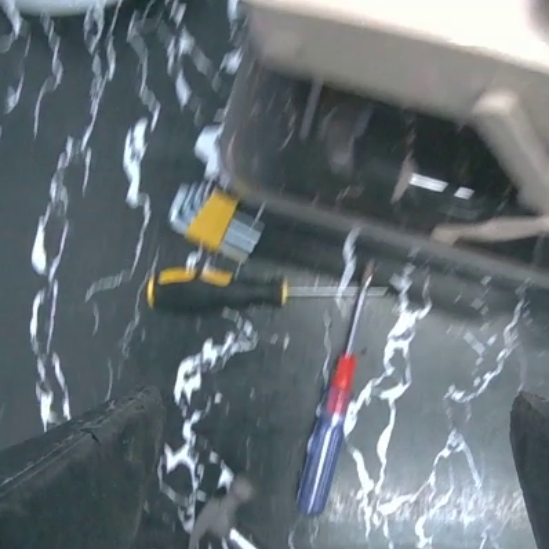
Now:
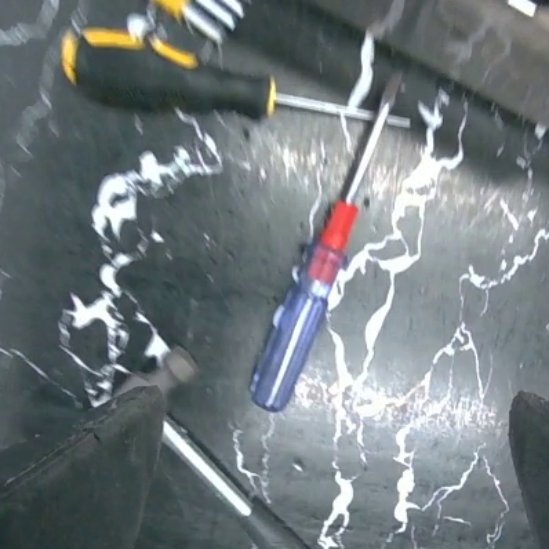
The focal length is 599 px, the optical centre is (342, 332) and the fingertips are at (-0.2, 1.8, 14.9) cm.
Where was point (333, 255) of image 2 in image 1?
[343, 393]
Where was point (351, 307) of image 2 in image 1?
[363, 430]
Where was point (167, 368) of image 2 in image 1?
[233, 492]
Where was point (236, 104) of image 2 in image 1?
[263, 299]
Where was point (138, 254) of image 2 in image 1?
[205, 412]
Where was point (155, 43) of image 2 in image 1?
[203, 272]
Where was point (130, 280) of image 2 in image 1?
[203, 431]
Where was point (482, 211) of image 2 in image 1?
[452, 344]
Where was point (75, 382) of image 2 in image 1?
[170, 510]
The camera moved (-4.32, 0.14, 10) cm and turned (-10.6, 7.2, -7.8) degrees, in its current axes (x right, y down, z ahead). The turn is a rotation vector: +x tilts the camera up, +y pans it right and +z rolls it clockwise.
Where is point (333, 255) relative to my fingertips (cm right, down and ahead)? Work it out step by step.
In image 1: (343, 393)
Lens distortion: small
Corrected for the turn = (343, 393) rotated by (10.6, -7.2, 7.8) degrees = (267, 276)
Disparity in x = 267 - 333 = -66 px
Pixels from centre = 267 - 342 = -75 px
Depth = (focal length · move right - pixels from centre · move ahead) / disparity = (599 · (-4.32) - (-75) · 10) / (-66) = (-2587.68 - (-750)) / (-66) = -1837.68 / (-66) = 27.8 cm
Right of the camera = (x - centre x) · depth / focal length = (333 - 342) · 27.8 / 599 = -0.4 cm
Down from the camera = (y - centre y) · depth / focal length = (255 - 332) · 27.8 / 599 = -3.6 cm
From the fingertips = (right, down, depth) - fingertips = (-0.4, -3.6, 27.8) - (-0.2, 1.8, 14.9) = (-0.2, -5.4, 12.9) cm
Between the fingers? no
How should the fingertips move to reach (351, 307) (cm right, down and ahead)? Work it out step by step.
In image 1: (363, 430)
Lens distortion: small
Corrected for the turn = (363, 430) rotated by (10.6, -7.2, 7.8) degrees = (282, 316)
Disparity in x = 282 - 351 = -69 px
Pixels from centre = 282 - 342 = -60 px
Depth = (focal length · move right - pixels from centre · move ahead) / disparity = (599 · (-4.32) - (-60) · 10) / (-69) = (-2587.68 - (-600)) / (-69) = -1987.68 / (-69) = 28.8 cm
Right of the camera = (x - centre x) · depth / focal length = (351 - 342) · 28.8 / 599 = 0.4 cm
Down from the camera = (y - centre y) · depth / focal length = (307 - 332) · 28.8 / 599 = -1.2 cm
From the fingertips = (right, down, depth) - fingertips = (0.4, -1.2, 28.8) - (-0.2, 1.8, 14.9) = (0.6, -3.0, 13.9) cm
Between the fingers? no
